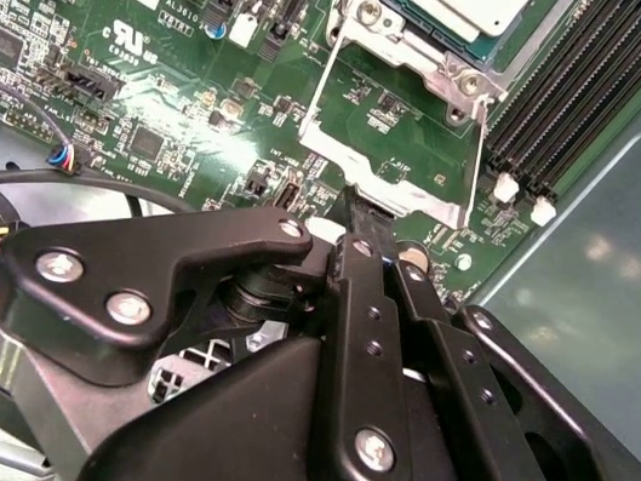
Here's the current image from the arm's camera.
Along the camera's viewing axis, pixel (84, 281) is 0.070 metres out.
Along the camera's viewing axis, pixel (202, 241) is 0.094 metres out.
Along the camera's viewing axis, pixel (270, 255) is 0.108 metres out.
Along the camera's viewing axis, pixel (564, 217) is 0.205 metres out.
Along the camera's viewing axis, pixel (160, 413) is 0.062 metres out.
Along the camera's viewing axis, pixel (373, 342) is 0.087 metres out.
